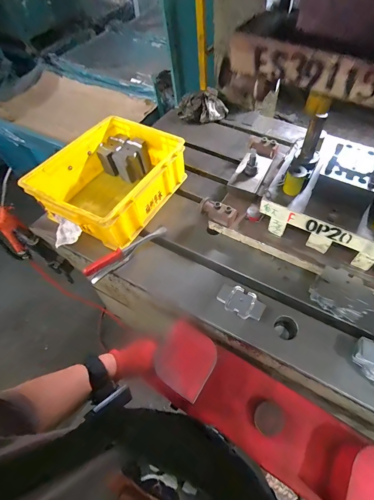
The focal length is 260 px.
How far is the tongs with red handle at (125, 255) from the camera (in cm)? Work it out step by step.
Endpoints: (86, 277), (164, 227)
Physical span: about 22.5 cm
Span in the image = sqrt((164 - 86)^2 + (277 - 227)^2) = 93 px
Depth = focal length * physical span / span in the image = 260 * 22.5 / 93 = 62.9 cm
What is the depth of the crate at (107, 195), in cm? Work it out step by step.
Endpoints: (147, 126), (53, 220)
Physical span: about 36.4 cm
Span in the image = sqrt((147 - 53)^2 + (220 - 126)^2) = 133 px
Depth = focal length * physical span / span in the image = 260 * 36.4 / 133 = 71.2 cm
